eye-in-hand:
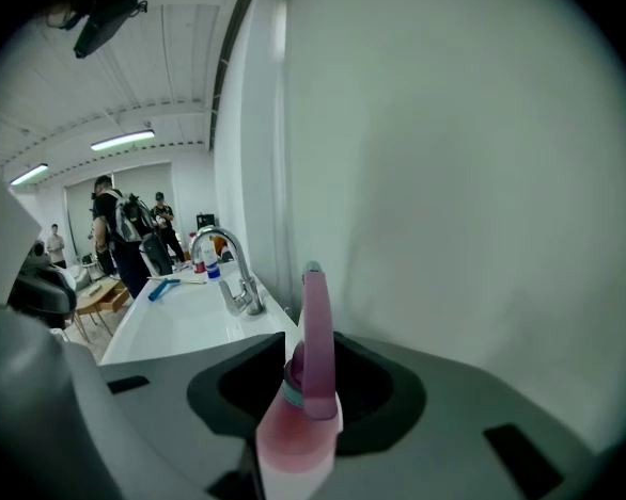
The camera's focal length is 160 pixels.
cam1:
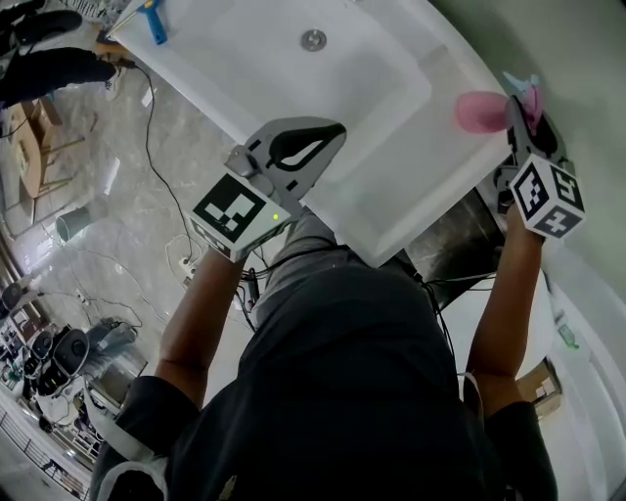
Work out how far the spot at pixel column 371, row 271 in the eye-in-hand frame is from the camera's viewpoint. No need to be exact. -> Roughly 15 inches.
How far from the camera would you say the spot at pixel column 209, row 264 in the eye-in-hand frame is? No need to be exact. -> Somewhere near 26 inches.
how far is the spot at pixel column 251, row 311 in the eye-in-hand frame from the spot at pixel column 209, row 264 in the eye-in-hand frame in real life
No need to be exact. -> Somewhere around 15 inches.
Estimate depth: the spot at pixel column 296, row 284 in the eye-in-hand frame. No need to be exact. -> That's 29 inches.
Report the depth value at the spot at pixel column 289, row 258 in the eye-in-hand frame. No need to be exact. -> 29 inches from the camera.
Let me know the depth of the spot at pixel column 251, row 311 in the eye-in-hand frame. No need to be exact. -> Estimated at 16 inches.
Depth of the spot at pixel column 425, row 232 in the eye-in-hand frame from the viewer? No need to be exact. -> 10 inches, roughly.
